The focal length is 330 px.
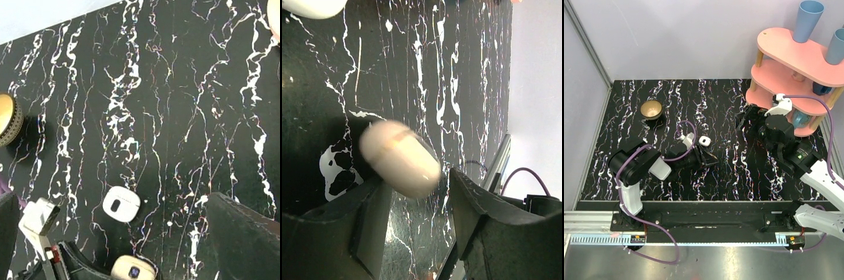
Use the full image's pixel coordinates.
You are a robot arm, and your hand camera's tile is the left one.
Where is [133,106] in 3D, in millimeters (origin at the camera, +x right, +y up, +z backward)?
(-11, 54, -548)

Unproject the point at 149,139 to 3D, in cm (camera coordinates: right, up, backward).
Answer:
(1.3, 0.0, -51.0)

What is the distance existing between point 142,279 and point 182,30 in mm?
403

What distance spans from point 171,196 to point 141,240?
73 mm

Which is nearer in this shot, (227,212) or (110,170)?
(227,212)

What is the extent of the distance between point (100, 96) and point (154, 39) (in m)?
0.136

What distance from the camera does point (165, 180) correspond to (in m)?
0.470

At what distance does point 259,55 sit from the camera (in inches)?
19.31

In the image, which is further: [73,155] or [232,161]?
[73,155]

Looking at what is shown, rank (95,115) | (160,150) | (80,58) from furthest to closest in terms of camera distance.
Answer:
(80,58) → (95,115) → (160,150)

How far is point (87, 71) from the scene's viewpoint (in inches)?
24.81

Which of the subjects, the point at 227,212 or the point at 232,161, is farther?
the point at 232,161

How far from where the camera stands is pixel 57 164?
0.567m

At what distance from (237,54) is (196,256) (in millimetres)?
298

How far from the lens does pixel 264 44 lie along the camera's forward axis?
1.624ft

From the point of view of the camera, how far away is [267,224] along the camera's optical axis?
106 mm

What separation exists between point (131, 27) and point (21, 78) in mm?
269

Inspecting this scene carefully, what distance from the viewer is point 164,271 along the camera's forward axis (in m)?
0.418

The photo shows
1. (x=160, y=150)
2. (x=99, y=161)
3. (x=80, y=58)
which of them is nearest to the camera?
(x=160, y=150)

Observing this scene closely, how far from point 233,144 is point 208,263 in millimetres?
158

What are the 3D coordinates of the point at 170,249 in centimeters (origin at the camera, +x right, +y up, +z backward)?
(4.0, -14.2, -42.7)

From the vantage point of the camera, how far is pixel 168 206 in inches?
17.82

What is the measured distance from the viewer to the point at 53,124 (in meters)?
0.611
